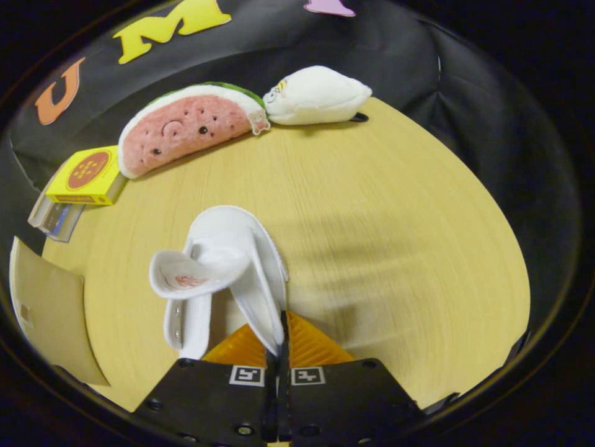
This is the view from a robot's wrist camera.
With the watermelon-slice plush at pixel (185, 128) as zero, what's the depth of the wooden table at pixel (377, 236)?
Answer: -55 mm
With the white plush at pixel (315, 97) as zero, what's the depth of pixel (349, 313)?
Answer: -100 mm
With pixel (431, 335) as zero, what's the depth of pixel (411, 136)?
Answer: 174 mm
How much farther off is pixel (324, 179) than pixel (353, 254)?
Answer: 61 mm
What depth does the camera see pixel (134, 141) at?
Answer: 224 mm
